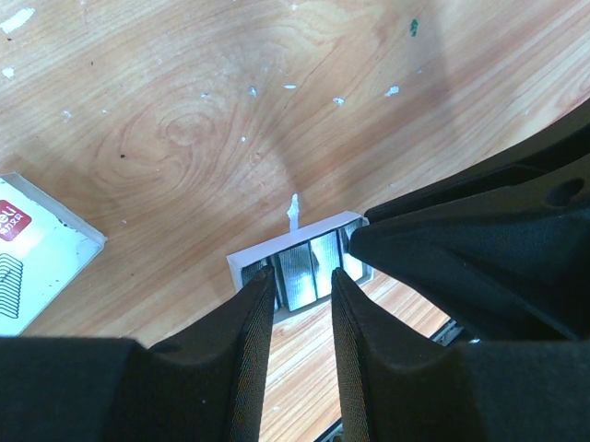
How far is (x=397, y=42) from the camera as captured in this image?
15.6cm

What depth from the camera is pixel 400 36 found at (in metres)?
0.156

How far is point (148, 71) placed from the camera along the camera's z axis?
11.9 cm

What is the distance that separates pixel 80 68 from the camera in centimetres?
11.1

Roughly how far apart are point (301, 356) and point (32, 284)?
115mm

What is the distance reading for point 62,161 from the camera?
0.116 m

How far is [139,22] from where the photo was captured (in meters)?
0.115

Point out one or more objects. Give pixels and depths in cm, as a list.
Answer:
- small white tray [297,241]: 15.1 cm

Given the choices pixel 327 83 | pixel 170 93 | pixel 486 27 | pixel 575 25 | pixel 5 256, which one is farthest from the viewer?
pixel 575 25

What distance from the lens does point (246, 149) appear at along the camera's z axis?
0.141m

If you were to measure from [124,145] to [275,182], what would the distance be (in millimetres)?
53

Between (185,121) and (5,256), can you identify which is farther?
(185,121)

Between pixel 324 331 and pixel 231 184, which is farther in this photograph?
pixel 324 331

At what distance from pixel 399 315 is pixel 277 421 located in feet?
0.263

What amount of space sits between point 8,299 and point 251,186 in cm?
8.0

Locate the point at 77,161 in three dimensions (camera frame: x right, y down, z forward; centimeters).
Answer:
(-6.4, -1.7, 11.8)

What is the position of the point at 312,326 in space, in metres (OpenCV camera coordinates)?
(0.008, 0.048, 0.180)

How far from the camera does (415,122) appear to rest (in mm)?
172
